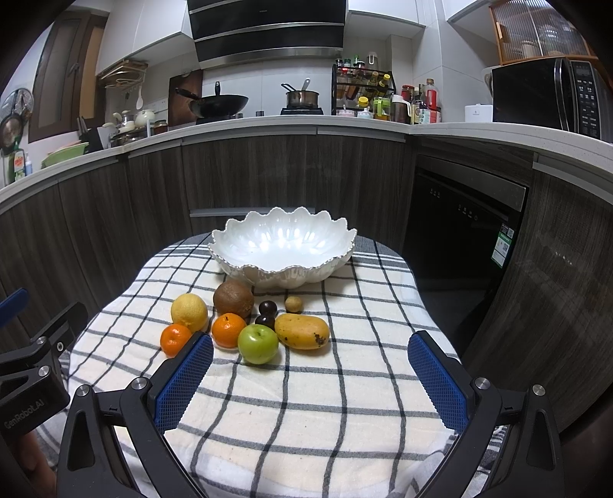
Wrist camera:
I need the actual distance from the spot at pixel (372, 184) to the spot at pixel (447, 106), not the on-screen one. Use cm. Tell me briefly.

Straight-line distance, the spot at pixel (372, 184) to the spot at pixel (447, 106): 53.2 cm.

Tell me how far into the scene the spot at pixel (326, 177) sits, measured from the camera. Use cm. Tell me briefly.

From the lens, the spot at pixel (326, 177) is about 90.7 cm away.

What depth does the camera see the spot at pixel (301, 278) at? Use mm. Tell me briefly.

The distance from the camera to the spot at pixel (301, 278) is 355 mm.

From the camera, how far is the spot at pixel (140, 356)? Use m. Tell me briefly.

The range from the camera to the spot at pixel (140, 356) is 0.245 m.

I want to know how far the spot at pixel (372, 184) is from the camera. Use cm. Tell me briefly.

The camera sees the spot at pixel (372, 184) at a depth of 91.3 cm.

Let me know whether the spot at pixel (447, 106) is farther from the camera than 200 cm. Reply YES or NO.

NO

